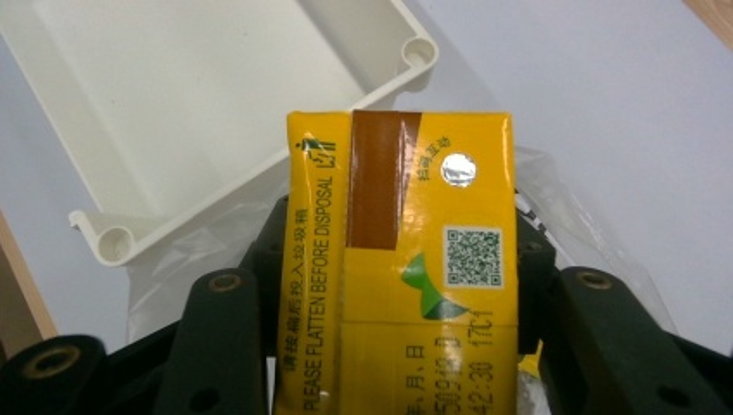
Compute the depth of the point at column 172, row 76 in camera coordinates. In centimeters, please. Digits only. 27.5
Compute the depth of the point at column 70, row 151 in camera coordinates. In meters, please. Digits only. 0.237
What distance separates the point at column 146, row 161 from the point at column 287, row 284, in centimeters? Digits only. 24.0
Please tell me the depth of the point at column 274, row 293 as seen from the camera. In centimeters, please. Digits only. 7.7
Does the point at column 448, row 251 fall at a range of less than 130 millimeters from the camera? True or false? true
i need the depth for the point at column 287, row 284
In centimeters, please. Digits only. 7.3
